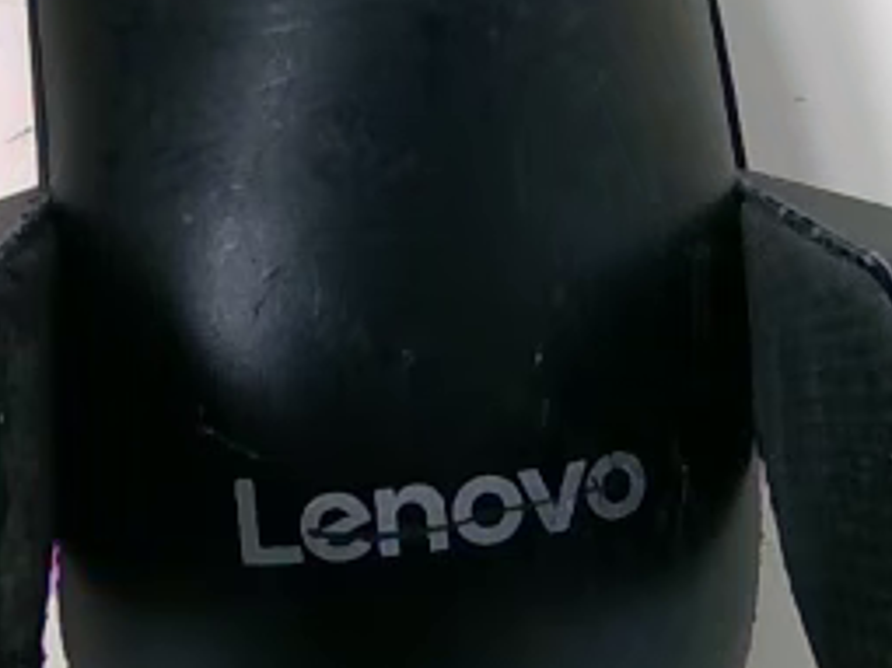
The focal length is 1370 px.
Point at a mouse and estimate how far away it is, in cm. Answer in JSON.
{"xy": [390, 155], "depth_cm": 8.8}
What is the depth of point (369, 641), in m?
0.082
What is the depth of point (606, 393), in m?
0.086
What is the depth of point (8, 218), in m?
0.092
